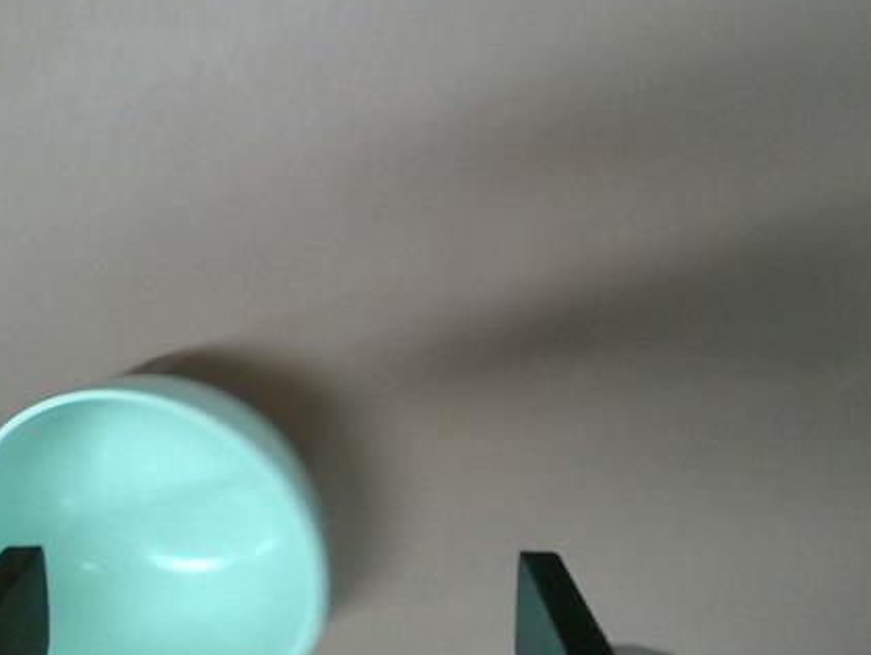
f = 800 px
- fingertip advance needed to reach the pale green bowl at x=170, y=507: 145 millimeters
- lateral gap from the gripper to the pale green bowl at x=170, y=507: 56 millimeters to the left
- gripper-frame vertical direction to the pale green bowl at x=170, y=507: down
